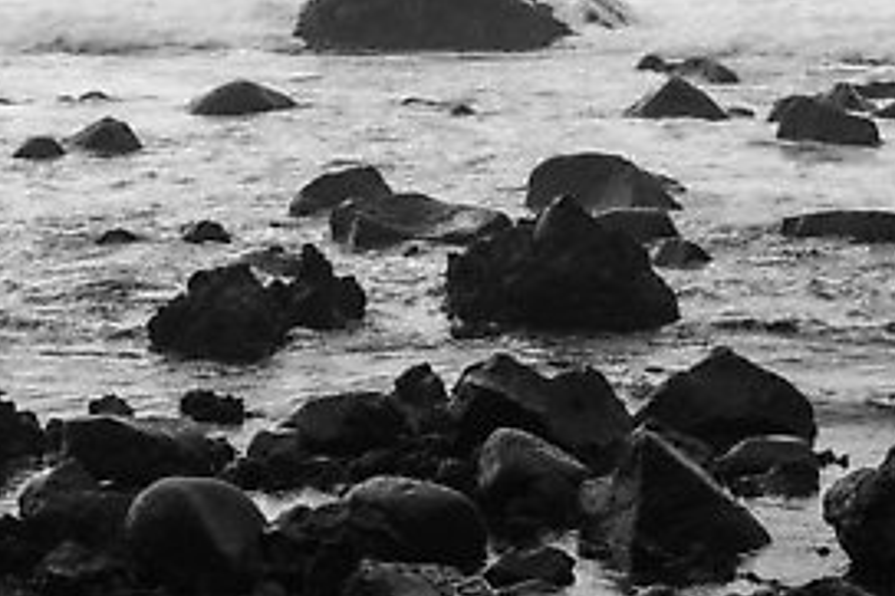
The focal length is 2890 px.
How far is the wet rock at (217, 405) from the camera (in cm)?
1319.5
